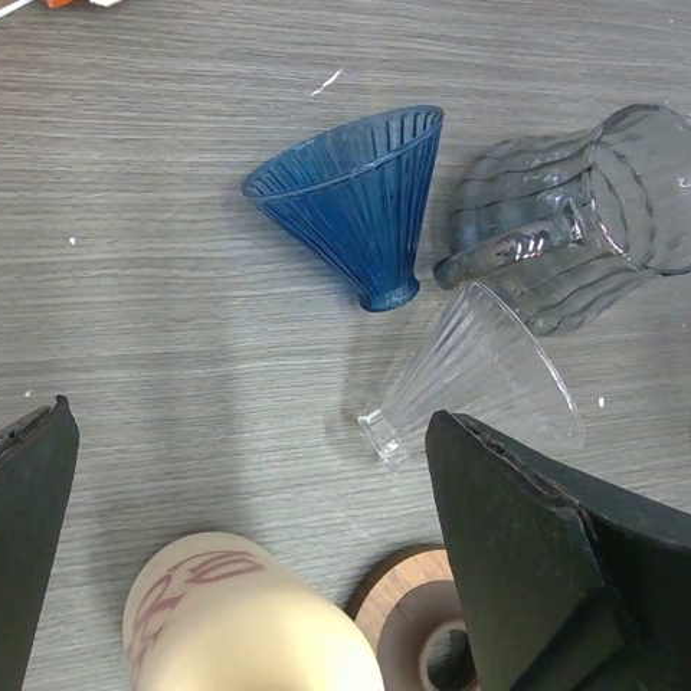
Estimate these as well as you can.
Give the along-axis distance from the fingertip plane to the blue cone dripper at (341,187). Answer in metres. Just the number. 0.13
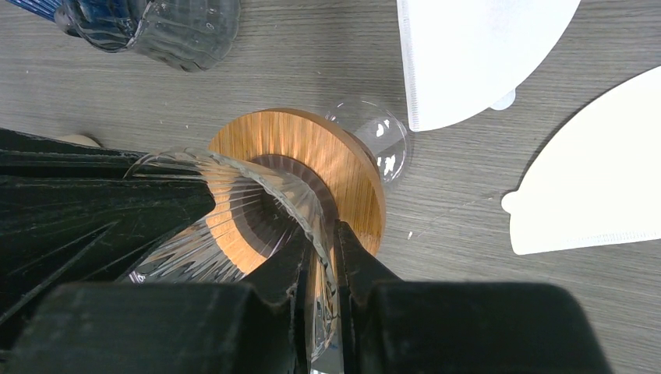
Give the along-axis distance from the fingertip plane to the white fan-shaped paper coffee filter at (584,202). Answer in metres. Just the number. 0.07
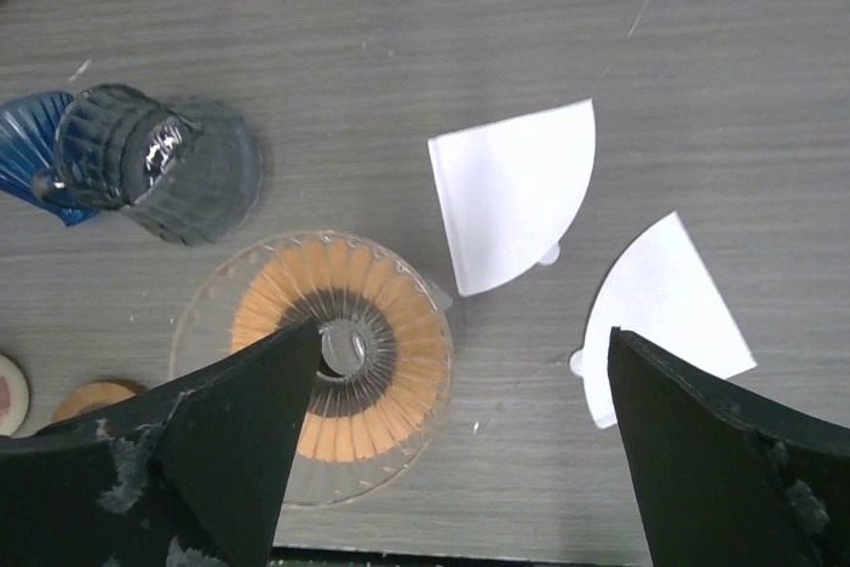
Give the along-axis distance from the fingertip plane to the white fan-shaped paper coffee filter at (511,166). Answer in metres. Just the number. 0.22
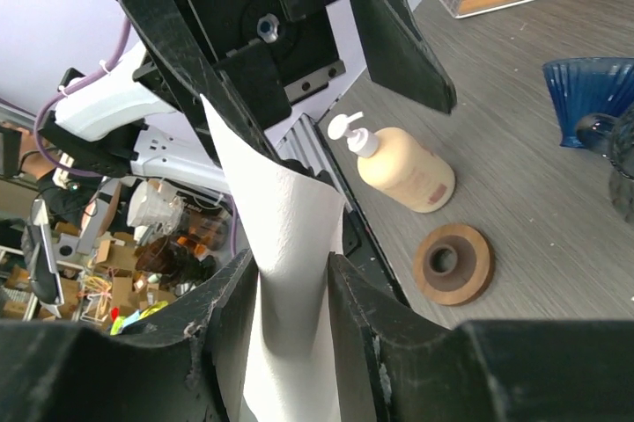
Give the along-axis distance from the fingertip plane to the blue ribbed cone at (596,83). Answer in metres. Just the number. 0.23
